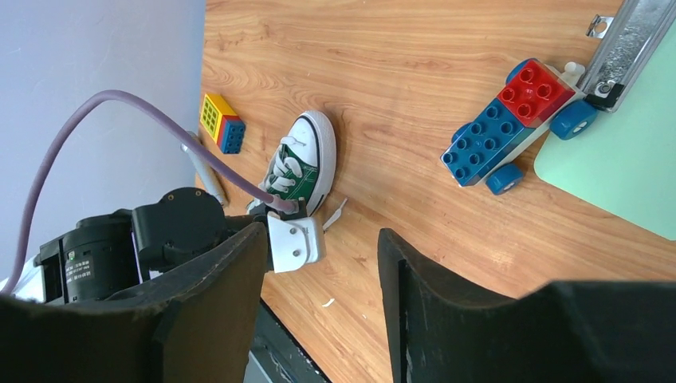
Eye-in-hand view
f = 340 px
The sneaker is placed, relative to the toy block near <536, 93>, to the left in this shot.
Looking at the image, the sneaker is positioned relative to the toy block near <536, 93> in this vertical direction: down.
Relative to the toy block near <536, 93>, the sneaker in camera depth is farther.
